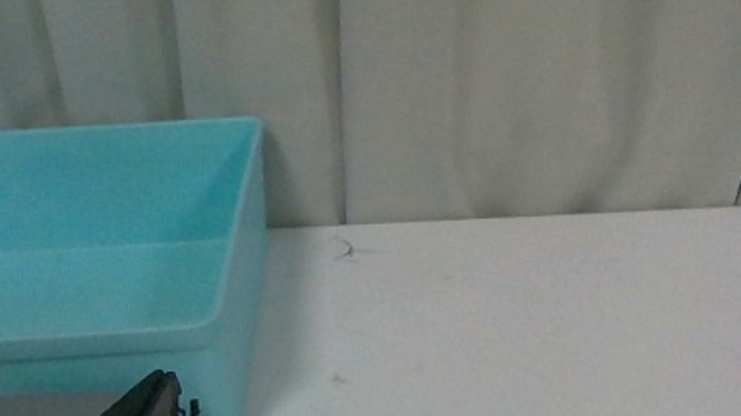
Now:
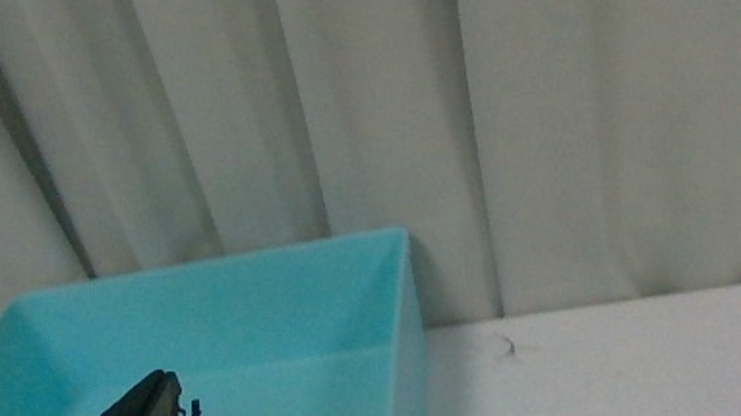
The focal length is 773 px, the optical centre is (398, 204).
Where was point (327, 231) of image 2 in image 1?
[181, 113]
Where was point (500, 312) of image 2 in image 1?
[342, 218]
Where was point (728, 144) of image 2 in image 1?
[570, 77]
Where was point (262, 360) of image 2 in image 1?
[96, 241]
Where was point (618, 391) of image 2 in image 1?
[445, 293]
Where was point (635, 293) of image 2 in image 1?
[471, 212]
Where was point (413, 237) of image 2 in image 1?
[266, 130]
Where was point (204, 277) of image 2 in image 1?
[44, 144]
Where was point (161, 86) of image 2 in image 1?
out of view
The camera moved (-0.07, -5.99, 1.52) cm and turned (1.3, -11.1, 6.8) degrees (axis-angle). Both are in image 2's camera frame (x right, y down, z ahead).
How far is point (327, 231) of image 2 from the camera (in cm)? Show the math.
Same point in image 1: (181, 113)
Lens distortion: small
Corrected for the turn = (181, 113) rotated by (-1.3, 11.1, -6.8) degrees = (328, 150)
Disparity in y = 150 − 231 = -81 px
Pixels from centre = 150 − 204 = -54 px
Depth = (focal length × move down − pixels from centre × move ahead) ÷ disparity = (773 × (-5.99) − (-54) × 1.52) ÷ (-81) = (-4630.27 − (-82.08)) ÷ (-81) = -4548.19 ÷ (-81) = 56.2 cm
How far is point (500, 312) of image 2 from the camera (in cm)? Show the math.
Same point in image 1: (342, 218)
Lens distortion: small
Corrected for the turn = (342, 218) rotated by (-1.3, 11.1, -6.8) degrees = (495, 233)
Disparity in y = 233 − 312 = -79 px
Pixels from centre = 233 − 204 = 29 px
Depth = (focal length × move down − pixels from centre × move ahead) ÷ disparity = (773 × (-5.99) − 29 × 1.52) ÷ (-79) = (-4630.27 − 44.08) ÷ (-79) = -4674.35 ÷ (-79) = 59.2 cm
